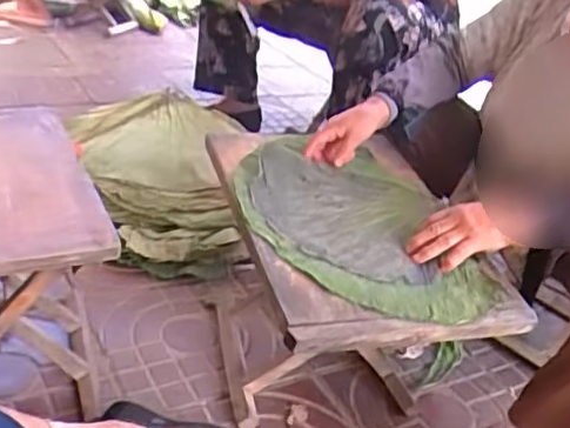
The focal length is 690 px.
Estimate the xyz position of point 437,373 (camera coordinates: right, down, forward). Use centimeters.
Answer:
(26.5, 27.6, 121.0)

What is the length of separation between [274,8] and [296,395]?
90.2cm

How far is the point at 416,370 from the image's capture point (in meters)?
1.195

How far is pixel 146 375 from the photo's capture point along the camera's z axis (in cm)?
110.6

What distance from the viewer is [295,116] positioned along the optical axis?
2.134m

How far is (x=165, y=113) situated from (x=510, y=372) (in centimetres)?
85.9

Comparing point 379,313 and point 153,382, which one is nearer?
point 379,313

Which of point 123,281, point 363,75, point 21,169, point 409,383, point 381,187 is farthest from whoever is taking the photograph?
point 363,75

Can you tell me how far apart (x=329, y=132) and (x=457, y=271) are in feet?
0.989

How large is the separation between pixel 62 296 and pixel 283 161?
0.473 m

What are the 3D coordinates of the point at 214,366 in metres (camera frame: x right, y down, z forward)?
(-0.115, 0.249, 1.127)

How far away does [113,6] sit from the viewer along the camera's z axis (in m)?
2.480

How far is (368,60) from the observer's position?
1.456 m

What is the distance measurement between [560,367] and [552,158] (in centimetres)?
29.3

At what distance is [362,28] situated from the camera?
143.9 cm

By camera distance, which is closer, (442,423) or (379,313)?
(379,313)

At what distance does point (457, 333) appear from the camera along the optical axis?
0.819 m

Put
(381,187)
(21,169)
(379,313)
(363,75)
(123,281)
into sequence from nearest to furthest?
(379,313) → (21,169) → (381,187) → (123,281) → (363,75)

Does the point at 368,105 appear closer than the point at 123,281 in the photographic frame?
Yes

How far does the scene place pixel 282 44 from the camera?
2.413 m

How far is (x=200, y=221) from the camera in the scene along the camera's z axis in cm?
135.7

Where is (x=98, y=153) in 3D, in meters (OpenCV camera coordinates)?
(-0.368, -0.119, 1.349)

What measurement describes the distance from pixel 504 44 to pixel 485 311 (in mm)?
481
